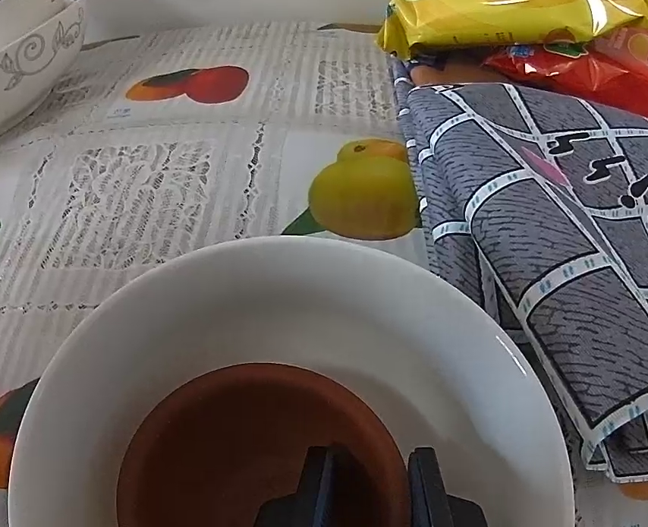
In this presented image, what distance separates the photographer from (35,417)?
0.282 ft

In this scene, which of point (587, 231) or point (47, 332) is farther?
point (47, 332)

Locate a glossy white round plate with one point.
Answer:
(286, 311)

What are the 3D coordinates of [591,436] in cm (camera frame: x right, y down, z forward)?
(6.1, 3.8, 8.9)

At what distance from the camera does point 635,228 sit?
0.562 ft

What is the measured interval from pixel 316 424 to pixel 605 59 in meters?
0.289

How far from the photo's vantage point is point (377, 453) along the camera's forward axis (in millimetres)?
103

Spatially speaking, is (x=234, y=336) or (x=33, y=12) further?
(x=33, y=12)

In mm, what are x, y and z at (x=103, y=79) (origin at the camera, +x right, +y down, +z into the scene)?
(-166, -144, 307)

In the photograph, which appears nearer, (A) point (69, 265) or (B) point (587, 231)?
(B) point (587, 231)

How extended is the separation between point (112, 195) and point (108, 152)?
0.041 m

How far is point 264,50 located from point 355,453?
1.003ft

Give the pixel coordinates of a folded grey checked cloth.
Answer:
[627, 266]

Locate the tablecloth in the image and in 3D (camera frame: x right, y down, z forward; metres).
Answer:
(148, 190), at (-0.087, -0.039, 0.220)

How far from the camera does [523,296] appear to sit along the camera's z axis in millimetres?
121

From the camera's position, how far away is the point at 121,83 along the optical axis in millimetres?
299

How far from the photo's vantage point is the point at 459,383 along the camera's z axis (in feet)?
0.351

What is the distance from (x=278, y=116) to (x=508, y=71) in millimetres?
159

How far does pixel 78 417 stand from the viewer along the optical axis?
0.094 metres

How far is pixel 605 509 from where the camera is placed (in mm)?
123
